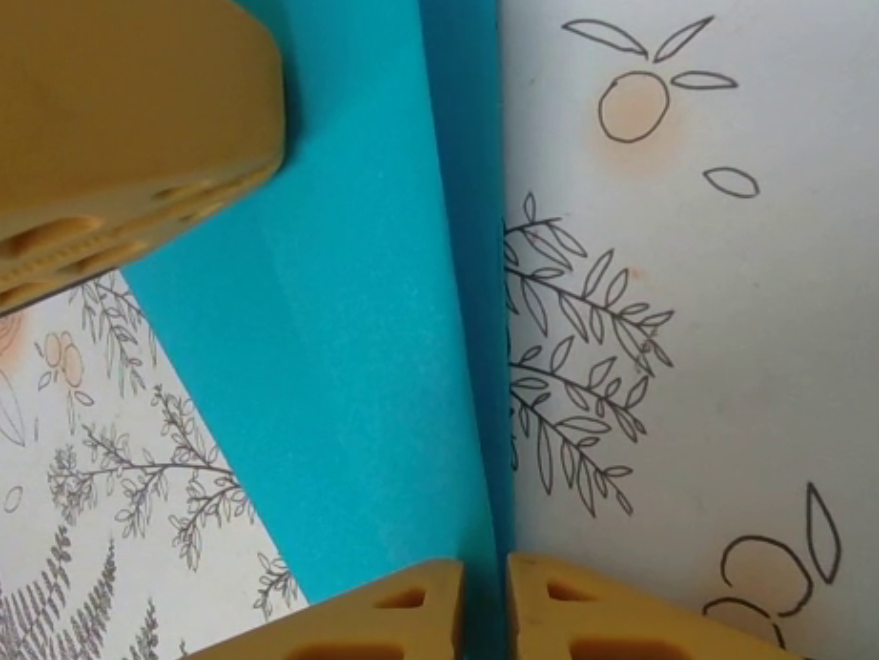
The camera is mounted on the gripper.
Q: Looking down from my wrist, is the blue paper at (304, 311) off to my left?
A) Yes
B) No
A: A
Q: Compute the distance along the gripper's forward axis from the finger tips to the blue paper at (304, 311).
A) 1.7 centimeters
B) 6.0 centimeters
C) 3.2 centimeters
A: C
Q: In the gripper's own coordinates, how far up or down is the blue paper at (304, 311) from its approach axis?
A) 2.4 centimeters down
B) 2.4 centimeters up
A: B
